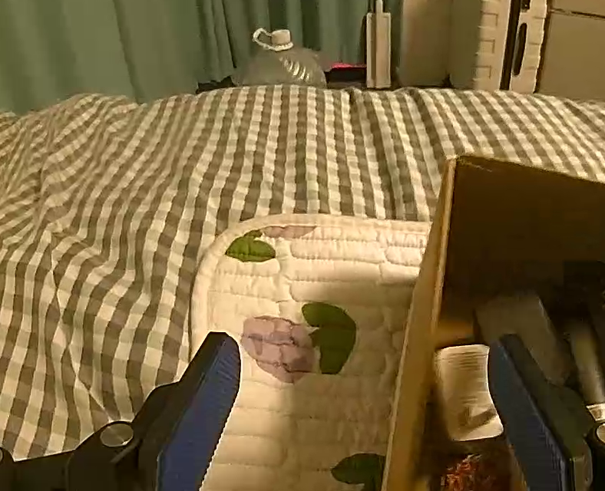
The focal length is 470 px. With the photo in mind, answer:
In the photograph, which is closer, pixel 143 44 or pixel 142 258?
pixel 142 258

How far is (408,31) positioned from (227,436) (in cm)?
207.1

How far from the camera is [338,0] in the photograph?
1920 millimetres

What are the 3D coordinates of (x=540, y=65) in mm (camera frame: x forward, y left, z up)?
(1551, -905, 693)

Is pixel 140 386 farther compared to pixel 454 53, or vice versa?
pixel 454 53

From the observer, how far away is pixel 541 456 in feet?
0.25

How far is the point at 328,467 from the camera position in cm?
22.1

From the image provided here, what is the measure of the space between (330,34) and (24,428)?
6.944ft

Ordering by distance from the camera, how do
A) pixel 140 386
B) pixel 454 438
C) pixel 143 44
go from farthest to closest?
pixel 143 44 → pixel 140 386 → pixel 454 438

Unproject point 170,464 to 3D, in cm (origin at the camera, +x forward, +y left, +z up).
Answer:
(7.8, 2.5, -4.0)

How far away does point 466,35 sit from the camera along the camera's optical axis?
1.62m

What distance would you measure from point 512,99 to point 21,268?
48.3 centimetres

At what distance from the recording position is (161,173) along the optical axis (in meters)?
0.38

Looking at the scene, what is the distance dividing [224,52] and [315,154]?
1933mm

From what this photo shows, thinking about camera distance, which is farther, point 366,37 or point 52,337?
point 366,37

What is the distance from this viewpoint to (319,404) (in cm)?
24.6

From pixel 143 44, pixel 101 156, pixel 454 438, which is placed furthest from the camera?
pixel 143 44

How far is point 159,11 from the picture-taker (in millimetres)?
1548

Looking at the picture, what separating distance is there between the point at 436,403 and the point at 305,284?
118mm

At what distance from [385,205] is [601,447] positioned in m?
0.29

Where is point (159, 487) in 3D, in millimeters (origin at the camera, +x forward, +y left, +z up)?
(72, 26, -42)

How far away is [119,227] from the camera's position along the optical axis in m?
0.32

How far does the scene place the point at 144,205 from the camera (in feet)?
1.10
